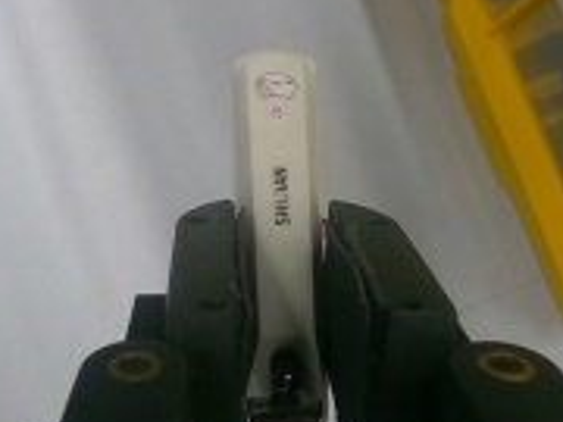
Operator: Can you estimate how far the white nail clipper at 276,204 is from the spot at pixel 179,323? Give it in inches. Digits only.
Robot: 1.2
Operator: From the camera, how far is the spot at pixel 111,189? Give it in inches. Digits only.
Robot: 11.6
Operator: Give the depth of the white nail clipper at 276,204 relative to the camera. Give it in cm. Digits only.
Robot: 10.1
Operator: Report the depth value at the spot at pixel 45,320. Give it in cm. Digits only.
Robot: 28.7
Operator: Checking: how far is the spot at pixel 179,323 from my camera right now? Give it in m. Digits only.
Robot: 0.077
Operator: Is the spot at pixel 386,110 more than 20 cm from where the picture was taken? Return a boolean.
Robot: true
